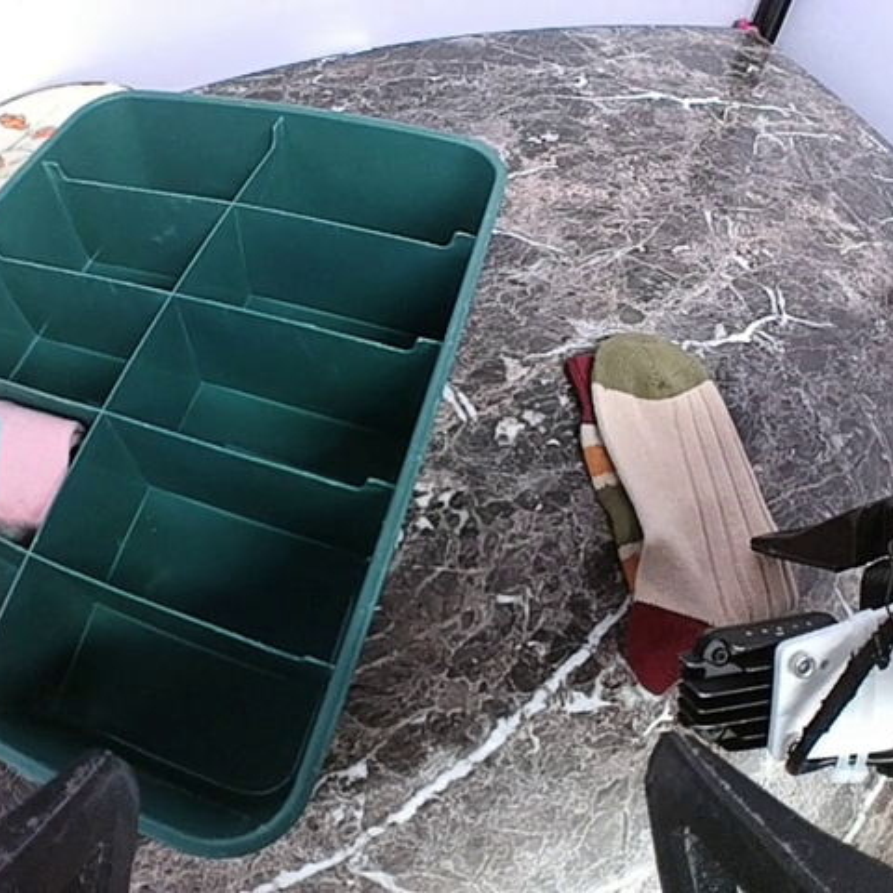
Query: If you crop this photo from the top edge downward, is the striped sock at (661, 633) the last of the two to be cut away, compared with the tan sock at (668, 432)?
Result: Yes
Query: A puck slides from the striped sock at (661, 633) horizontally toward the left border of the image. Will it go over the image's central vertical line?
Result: Yes
